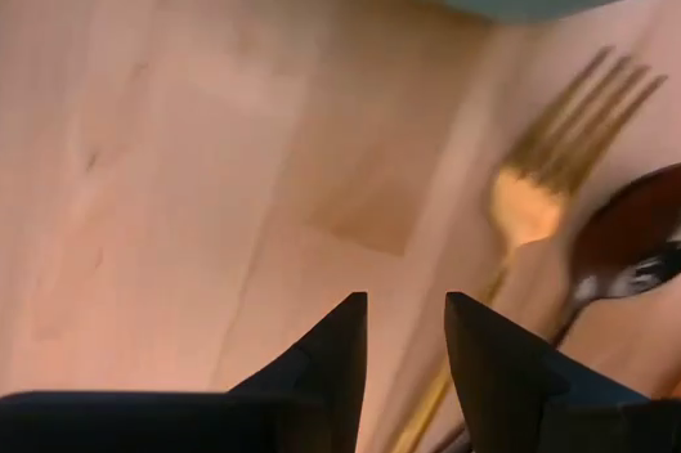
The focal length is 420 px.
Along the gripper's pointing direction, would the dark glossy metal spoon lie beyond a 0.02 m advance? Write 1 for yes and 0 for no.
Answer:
1
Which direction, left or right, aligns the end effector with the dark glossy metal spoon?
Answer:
right
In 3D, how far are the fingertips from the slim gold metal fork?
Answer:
0.062 m
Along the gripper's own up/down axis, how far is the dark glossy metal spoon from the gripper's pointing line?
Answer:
up: 0.009 m
